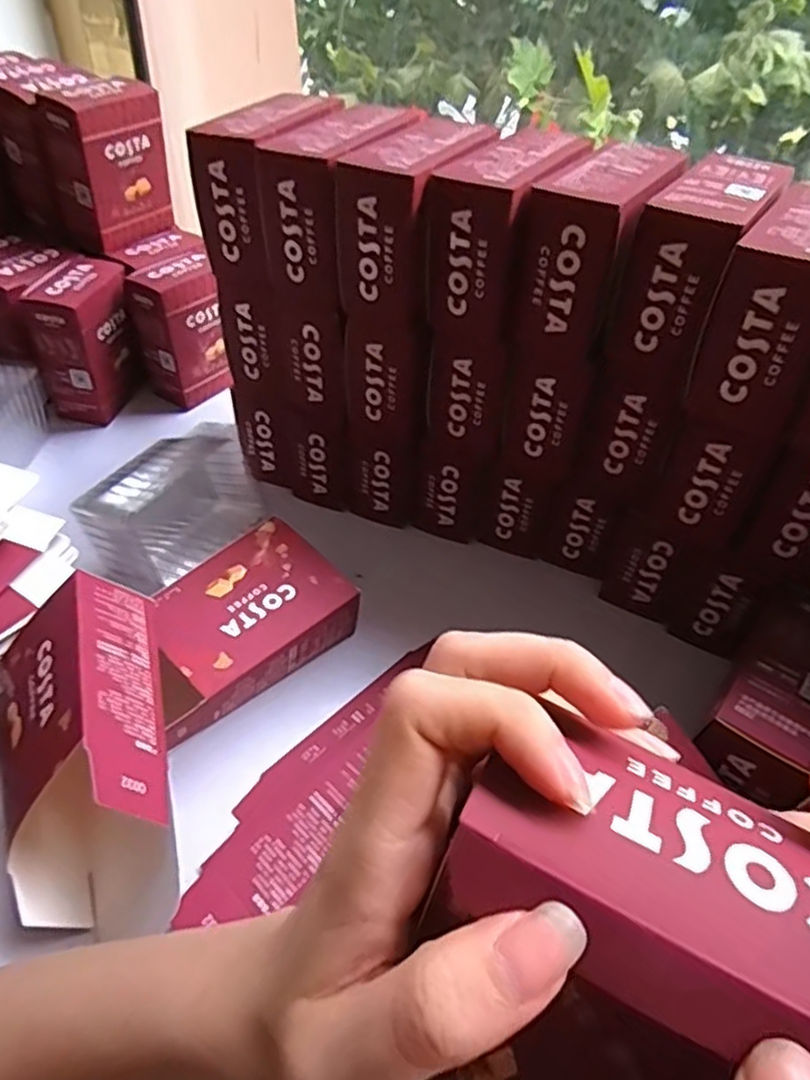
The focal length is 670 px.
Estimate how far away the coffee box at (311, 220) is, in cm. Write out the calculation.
Endpoints: (357, 105), (279, 297)
Actual size ≈ 13.7 cm
Size in the image = √((357 - 279)² + (297 - 105)²) = 207 px
Distance = focal length × actual size / size in the image = 670 × 13.7 / 207 = 44.3 cm
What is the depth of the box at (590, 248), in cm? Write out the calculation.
Endpoints: (639, 145), (532, 355)
Actual size ≈ 14.4 cm
Size in the image = √((639 - 532)² + (355 - 145)²) = 236 px
Distance = focal length × actual size / size in the image = 670 × 14.4 / 236 = 40.9 cm
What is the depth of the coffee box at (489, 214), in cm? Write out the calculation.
Endpoints: (533, 129), (434, 334)
Actual size ≈ 14.1 cm
Size in the image = √((533 - 434)² + (334 - 129)²) = 228 px
Distance = focal length × actual size / size in the image = 670 × 14.1 / 228 = 41.4 cm
